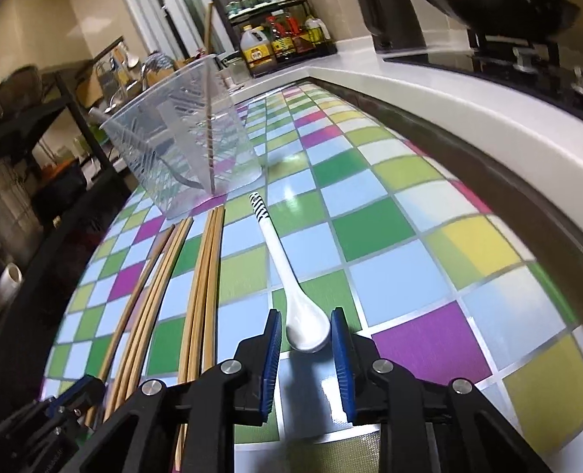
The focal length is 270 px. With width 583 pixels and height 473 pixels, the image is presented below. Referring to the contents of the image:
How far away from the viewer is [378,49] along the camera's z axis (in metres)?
0.583

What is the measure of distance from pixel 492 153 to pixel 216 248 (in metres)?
0.240

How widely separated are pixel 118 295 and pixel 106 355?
7.6 cm

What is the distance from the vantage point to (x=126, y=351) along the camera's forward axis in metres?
0.166

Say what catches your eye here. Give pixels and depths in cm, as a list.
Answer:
- white spoon (294, 290): 14.5 cm

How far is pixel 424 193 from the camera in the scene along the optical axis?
0.173 metres

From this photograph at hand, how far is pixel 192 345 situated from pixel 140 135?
0.233 meters

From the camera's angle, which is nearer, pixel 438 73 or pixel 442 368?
pixel 442 368

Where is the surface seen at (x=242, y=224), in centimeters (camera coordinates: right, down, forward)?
(-4.4, -1.2, 23.9)

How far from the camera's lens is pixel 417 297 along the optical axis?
4.85 inches

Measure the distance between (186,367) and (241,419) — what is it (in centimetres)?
9.3

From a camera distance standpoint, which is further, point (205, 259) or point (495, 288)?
point (205, 259)

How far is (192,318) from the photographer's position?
168 mm

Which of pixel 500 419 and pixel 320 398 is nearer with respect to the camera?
pixel 500 419

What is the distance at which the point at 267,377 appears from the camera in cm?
7.6

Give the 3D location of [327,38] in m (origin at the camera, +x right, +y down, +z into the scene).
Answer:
(0.143, -0.875, 0.914)

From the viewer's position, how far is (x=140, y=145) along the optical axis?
0.253 meters

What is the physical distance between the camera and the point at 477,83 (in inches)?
7.87
